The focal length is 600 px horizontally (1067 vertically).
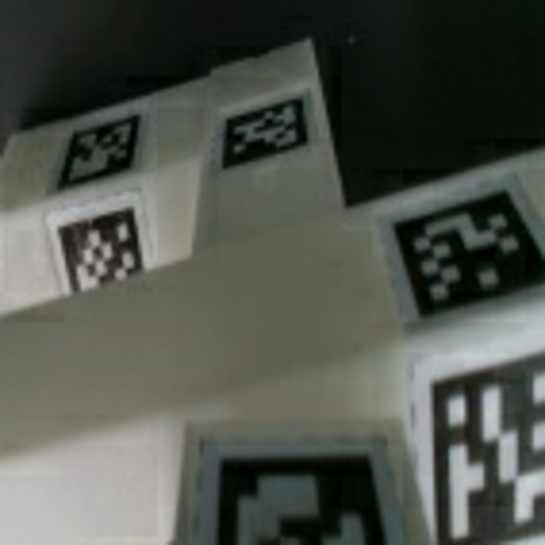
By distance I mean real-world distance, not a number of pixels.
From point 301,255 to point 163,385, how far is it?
0.094ft

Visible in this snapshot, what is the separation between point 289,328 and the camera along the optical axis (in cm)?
10.0

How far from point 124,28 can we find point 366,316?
105 millimetres

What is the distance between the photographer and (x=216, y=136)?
0.503 ft

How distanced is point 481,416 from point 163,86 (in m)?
0.114

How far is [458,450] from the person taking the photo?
97 millimetres

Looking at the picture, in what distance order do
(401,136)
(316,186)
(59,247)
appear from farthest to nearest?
1. (401,136)
2. (59,247)
3. (316,186)

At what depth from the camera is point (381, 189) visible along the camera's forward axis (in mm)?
190

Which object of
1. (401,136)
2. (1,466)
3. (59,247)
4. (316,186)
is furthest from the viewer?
(401,136)

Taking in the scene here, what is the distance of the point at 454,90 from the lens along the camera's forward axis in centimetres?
18.3

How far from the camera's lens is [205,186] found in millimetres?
140

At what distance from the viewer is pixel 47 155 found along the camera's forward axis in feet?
0.551

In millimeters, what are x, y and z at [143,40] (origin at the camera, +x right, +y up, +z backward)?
(-37, 38, -175)

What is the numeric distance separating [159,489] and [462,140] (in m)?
0.125

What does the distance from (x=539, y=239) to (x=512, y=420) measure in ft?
0.058

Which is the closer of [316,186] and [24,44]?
[316,186]

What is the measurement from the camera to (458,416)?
9.5 cm

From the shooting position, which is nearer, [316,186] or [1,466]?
[1,466]

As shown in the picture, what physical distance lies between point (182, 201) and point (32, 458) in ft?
0.224

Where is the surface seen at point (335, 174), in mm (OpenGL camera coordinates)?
(14, 12, -132)

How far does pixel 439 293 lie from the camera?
9.7 centimetres

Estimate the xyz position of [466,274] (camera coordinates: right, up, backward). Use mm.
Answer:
(31, 0, -99)

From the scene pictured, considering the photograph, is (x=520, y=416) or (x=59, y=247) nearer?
(x=520, y=416)
